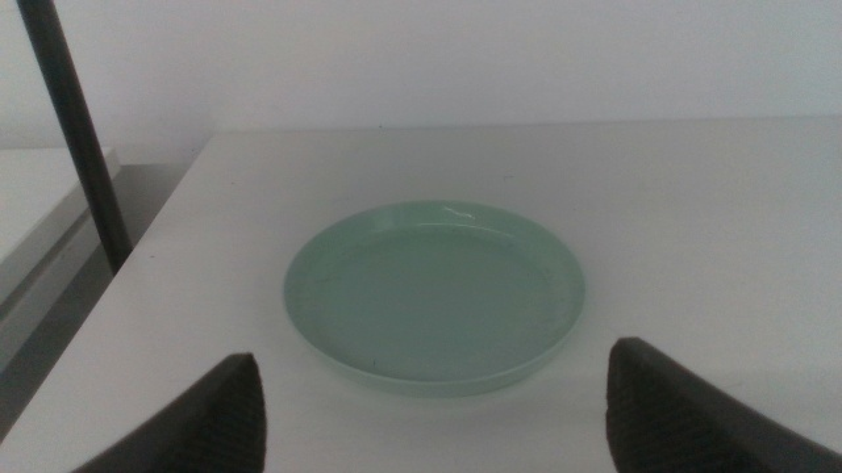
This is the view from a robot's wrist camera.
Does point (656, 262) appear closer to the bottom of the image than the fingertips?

no

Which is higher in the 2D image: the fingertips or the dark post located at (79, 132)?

the dark post located at (79, 132)

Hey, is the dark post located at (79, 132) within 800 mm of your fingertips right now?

yes

